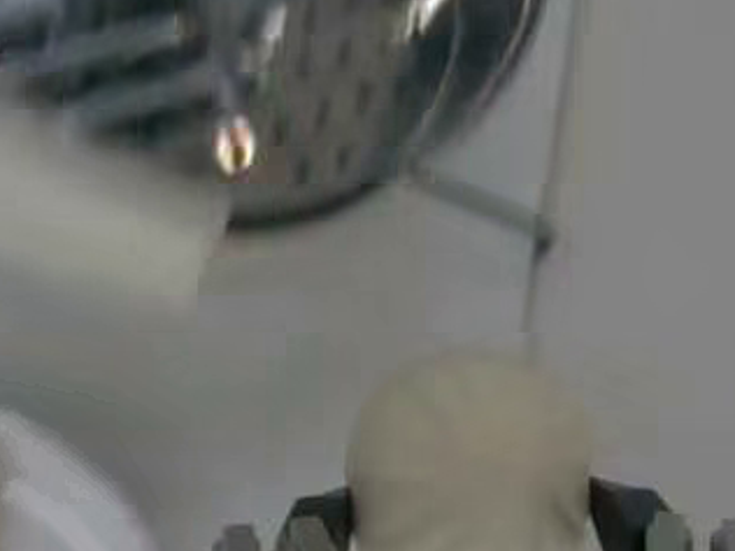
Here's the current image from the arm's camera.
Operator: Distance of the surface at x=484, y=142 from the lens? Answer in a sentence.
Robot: The photo places the surface at x=484, y=142 at a depth of 0.599 m.
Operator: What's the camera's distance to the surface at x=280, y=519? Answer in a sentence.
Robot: The camera sees the surface at x=280, y=519 at a depth of 0.478 m.
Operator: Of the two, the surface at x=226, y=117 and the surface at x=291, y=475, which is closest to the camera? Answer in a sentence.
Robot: The surface at x=226, y=117 and the surface at x=291, y=475 differ in depth, and the closer of them is the surface at x=226, y=117.
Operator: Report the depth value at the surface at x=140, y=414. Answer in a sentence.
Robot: The distance between the lens and the surface at x=140, y=414 is 0.455 m.
